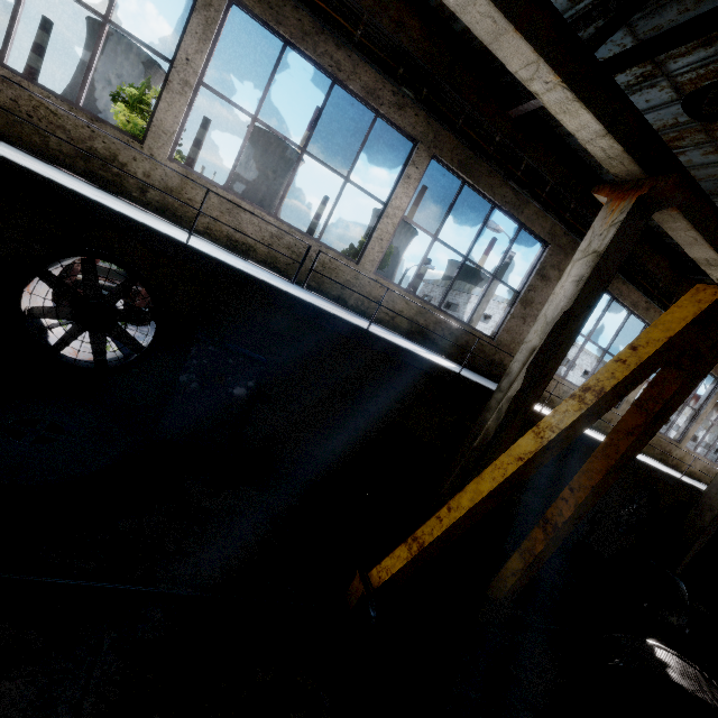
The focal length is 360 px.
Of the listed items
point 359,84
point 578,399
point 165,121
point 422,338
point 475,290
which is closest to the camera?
point 578,399

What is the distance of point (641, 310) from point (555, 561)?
7.94 m

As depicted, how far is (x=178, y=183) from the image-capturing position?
19.8 feet

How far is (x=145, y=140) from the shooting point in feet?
18.7

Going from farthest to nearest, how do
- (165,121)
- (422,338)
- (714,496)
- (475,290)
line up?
(475,290), (714,496), (422,338), (165,121)

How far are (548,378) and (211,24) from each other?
762 cm

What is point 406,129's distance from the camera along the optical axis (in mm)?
6844

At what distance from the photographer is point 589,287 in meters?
5.45

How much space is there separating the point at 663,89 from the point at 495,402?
5687 mm

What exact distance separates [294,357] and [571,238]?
727 cm

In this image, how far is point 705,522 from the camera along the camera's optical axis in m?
9.16

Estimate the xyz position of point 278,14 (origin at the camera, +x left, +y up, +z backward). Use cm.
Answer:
(128, 550, -572)

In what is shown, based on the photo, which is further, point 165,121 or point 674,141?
point 674,141

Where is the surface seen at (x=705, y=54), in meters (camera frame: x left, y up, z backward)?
(-4.82, 4.25, -5.00)

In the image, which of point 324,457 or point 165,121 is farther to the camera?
point 324,457

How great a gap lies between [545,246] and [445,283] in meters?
40.0

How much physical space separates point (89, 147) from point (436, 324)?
7.07 metres

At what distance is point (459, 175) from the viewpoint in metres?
7.51

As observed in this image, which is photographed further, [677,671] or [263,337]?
[263,337]

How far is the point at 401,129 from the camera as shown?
6.88 m

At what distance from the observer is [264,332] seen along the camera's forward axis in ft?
23.7

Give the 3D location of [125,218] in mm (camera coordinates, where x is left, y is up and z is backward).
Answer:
(2540, 1529, -3898)

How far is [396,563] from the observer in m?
5.30
